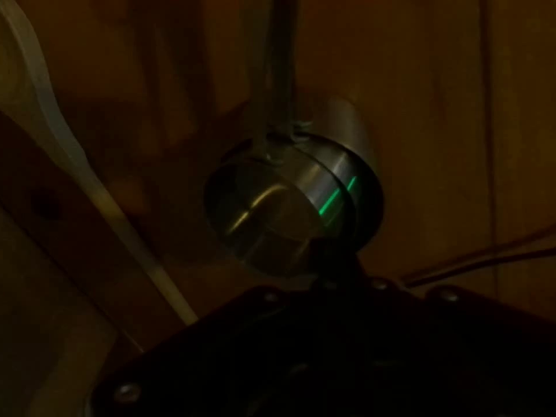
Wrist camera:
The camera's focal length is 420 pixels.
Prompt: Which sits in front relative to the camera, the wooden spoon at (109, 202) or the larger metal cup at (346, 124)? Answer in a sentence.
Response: Of the larger metal cup at (346, 124) and the wooden spoon at (109, 202), the one nearer the lens is the larger metal cup.

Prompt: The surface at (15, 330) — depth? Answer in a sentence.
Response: The depth at the surface at (15, 330) is 0.286 meters.

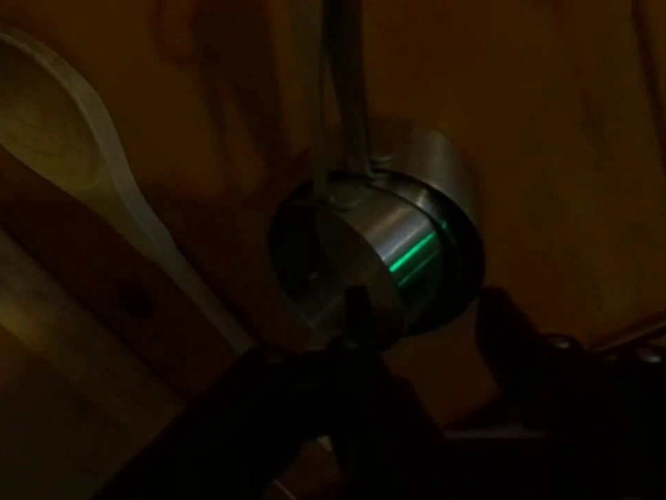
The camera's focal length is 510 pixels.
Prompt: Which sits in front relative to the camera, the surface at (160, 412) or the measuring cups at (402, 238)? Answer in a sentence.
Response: Of the measuring cups at (402, 238) and the surface at (160, 412), the one nearer the lens is the measuring cups at (402, 238).

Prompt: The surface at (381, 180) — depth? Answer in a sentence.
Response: The depth at the surface at (381, 180) is 0.181 meters.

